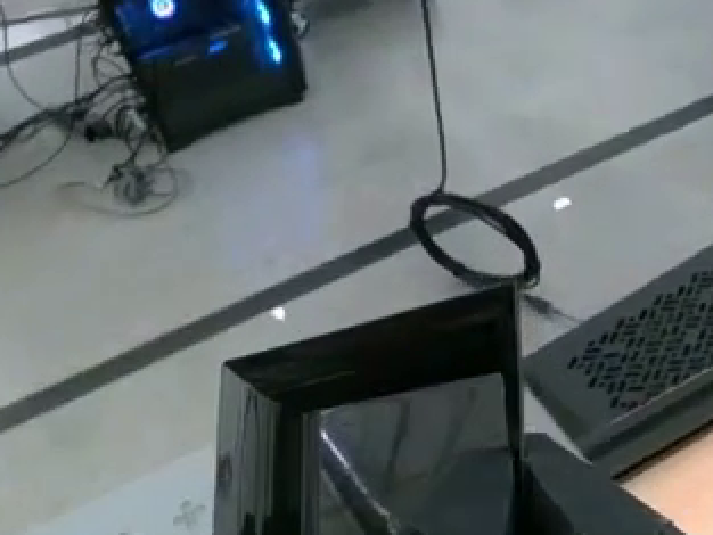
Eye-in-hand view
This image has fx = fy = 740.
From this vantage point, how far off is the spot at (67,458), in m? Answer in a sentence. In camera coordinates, the spot at (67,458) has a depth of 1.49 m.
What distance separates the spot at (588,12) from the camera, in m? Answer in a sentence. Relative to the camera, the spot at (588,12) sits at a depth of 2.38 m.
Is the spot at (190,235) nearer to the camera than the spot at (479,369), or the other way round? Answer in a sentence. For the spot at (479,369) versus the spot at (190,235), closer to the camera is the spot at (479,369).
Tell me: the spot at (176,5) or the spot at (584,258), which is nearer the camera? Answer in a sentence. Between the spot at (176,5) and the spot at (584,258), the one more in the foreground is the spot at (584,258).
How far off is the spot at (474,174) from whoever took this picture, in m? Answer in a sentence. The camera is separated from the spot at (474,174) by 1.88 m.
